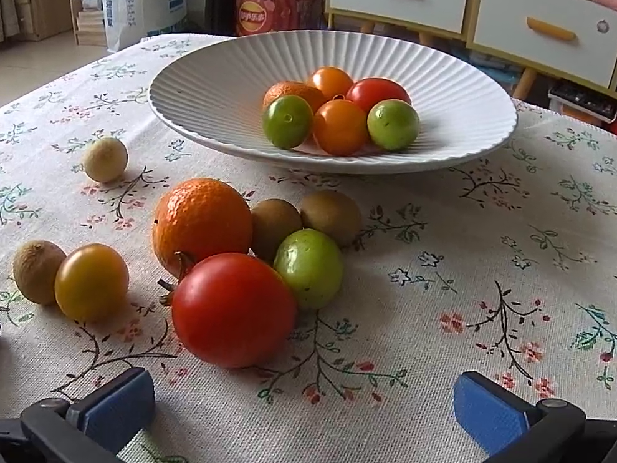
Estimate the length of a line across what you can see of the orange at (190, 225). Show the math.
Physical size: about 3.9 cm
Edge pixels: (151, 241), (248, 204)
Size in the image = sqrt((248 - 151)^2 + (241 - 204)^2) = 104 px
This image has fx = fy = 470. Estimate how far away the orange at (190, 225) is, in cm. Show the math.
Depth = focal length * physical size / size in the image = 470 * 3.9 / 104 = 17.6 cm
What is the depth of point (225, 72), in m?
0.287
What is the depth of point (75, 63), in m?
1.414
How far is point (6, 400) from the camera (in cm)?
13.9
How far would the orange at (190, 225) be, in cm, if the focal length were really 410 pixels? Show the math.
Depth = focal length * physical size / size in the image = 410 * 3.9 / 104 = 15.4 cm
